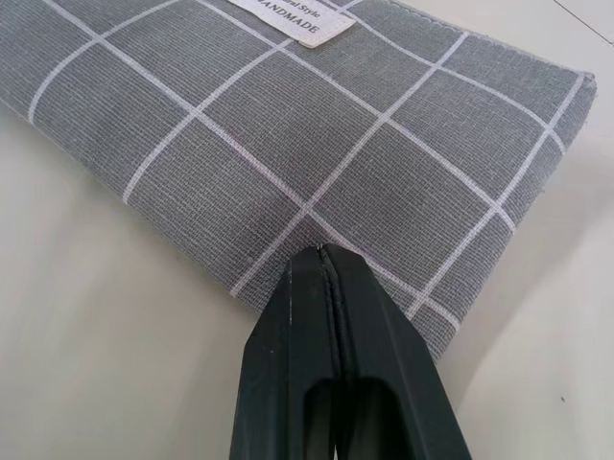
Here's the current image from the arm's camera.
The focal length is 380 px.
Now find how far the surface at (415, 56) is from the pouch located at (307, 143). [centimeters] 5 cm.
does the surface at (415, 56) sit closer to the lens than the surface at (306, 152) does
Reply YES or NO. NO.
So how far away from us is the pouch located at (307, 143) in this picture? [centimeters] 10 cm.
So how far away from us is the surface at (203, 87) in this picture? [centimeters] 11 cm.
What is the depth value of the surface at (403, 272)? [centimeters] 9 cm.
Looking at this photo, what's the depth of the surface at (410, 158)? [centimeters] 11 cm.
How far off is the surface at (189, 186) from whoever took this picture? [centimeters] 10 cm.
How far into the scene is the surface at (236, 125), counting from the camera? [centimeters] 10 cm.
